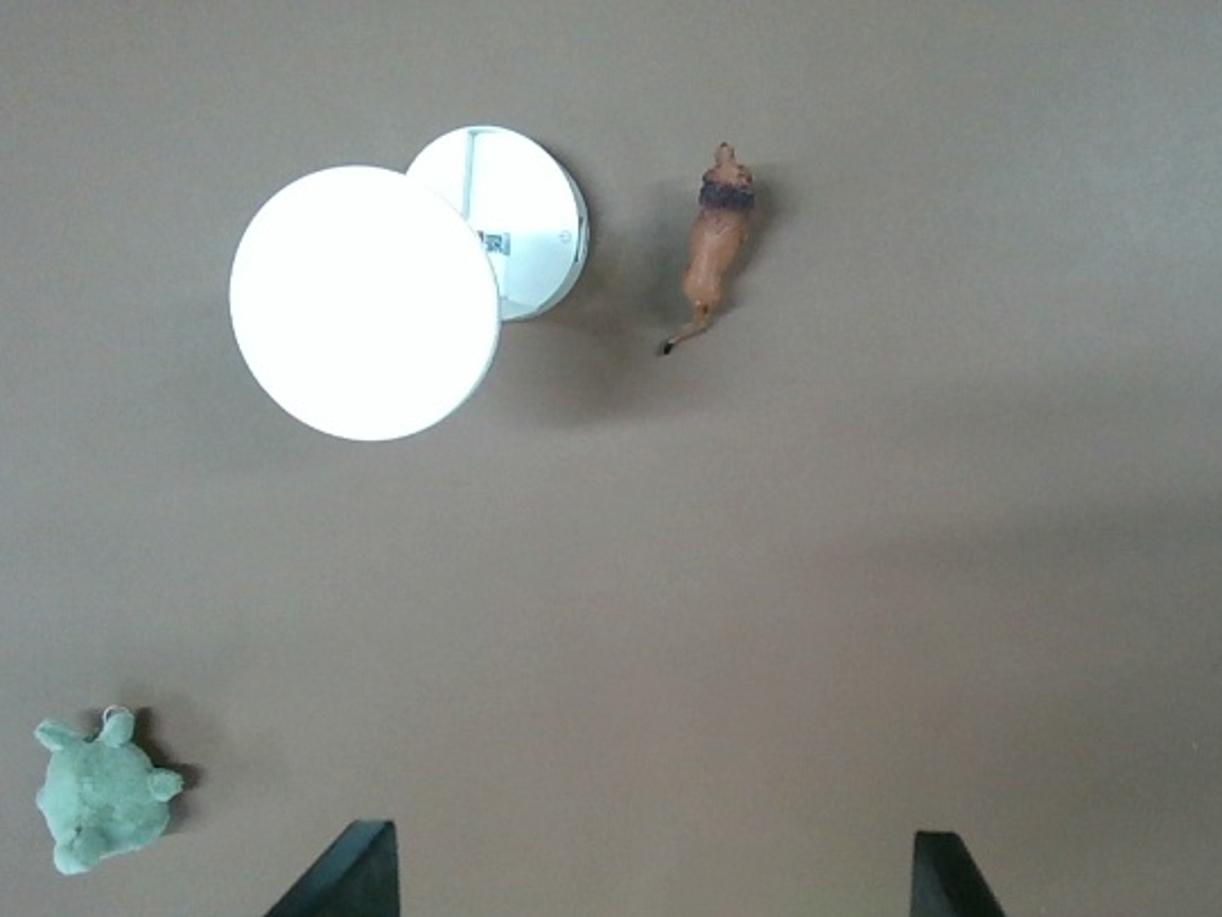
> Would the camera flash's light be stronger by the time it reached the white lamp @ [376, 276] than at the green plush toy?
yes
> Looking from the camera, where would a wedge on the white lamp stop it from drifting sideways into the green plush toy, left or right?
left
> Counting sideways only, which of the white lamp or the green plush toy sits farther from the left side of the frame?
the white lamp
